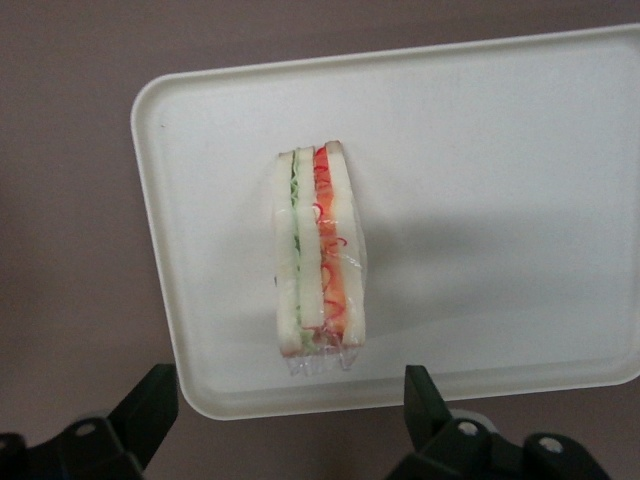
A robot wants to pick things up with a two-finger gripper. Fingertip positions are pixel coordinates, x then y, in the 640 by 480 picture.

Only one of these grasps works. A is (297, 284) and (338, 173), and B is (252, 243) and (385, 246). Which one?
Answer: B

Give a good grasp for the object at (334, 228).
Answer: [[258, 248], [378, 236]]

